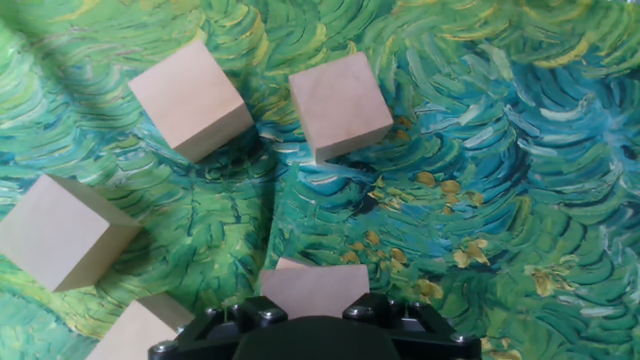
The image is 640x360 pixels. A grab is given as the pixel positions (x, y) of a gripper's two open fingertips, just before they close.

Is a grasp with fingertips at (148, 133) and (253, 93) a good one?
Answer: Yes

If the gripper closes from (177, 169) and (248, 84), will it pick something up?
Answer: Yes

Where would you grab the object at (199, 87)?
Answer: [[150, 135], [241, 77]]

